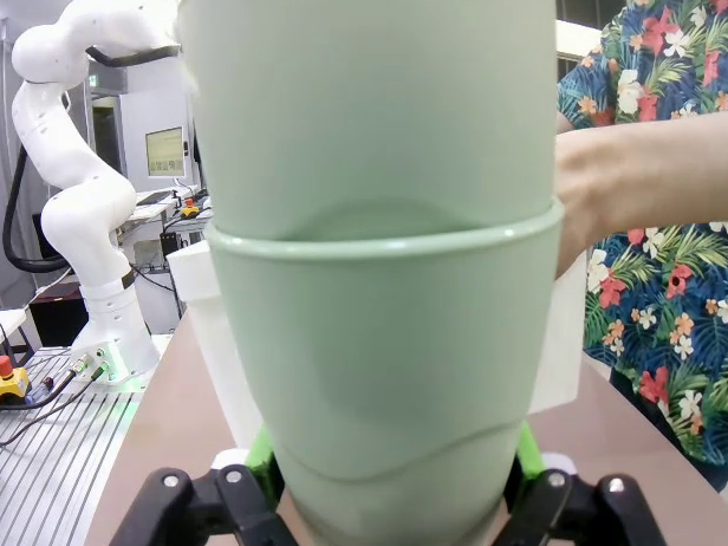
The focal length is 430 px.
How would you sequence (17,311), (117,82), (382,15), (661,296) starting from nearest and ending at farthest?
1. (382,15)
2. (661,296)
3. (17,311)
4. (117,82)

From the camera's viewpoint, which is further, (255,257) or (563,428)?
(563,428)

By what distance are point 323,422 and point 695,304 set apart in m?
0.54

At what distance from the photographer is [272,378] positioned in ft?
0.24

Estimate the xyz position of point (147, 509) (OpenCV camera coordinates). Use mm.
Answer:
(-47, 51, 72)

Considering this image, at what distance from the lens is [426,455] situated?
2.92 inches

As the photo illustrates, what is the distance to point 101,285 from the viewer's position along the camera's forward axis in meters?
0.70

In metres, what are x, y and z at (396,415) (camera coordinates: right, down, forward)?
(0.006, 0.024, 0.069)

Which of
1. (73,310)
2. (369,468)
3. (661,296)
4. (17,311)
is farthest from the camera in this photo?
(73,310)

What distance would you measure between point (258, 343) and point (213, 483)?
4.7cm

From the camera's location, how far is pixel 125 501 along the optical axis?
0.33m

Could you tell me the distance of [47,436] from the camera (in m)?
0.58

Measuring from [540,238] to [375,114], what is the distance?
0.03 metres

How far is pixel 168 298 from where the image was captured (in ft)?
7.62

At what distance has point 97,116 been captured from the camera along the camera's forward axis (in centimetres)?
434.2

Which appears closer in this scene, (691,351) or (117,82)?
(691,351)

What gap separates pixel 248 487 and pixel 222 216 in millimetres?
61

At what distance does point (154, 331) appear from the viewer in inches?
92.89

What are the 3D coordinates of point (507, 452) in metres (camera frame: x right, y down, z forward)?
(0.032, 0.040, 0.085)

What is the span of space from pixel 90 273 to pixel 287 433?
0.78 meters

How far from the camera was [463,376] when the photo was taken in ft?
0.22

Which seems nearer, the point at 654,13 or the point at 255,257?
the point at 255,257
